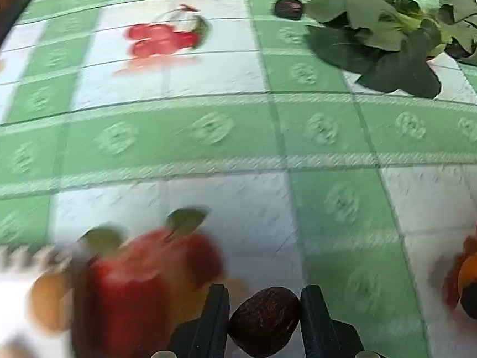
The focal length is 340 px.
teleop here, will the dark red date at (265, 322) fit between the pads at 6 cm open? True or false?
true
Using depth, how far is the dark red date at (265, 322) from the table at (211, 131)?
about 12.5 cm
ok so the dark red date at (265, 322) and the table at (211, 131), which one is further away from the camera in this shot
the table
